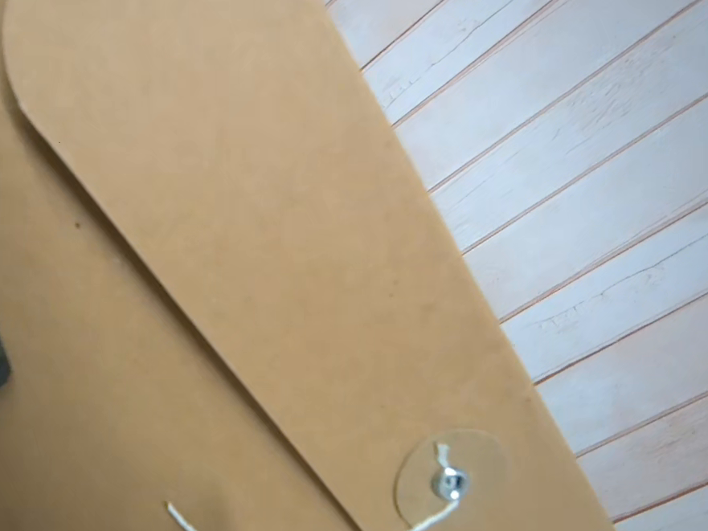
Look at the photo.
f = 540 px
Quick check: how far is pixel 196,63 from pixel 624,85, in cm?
My estimate is 62.9 centimeters.

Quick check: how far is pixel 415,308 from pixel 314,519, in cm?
My estimate is 5.0 centimeters.

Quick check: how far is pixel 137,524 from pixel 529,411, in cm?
My estimate is 8.5 centimeters.

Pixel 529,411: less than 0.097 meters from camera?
no

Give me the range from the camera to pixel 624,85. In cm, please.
Pixel 624,85 sits about 63.5 centimeters away.

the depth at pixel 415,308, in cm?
It's roughly 10.6 centimeters from the lens.

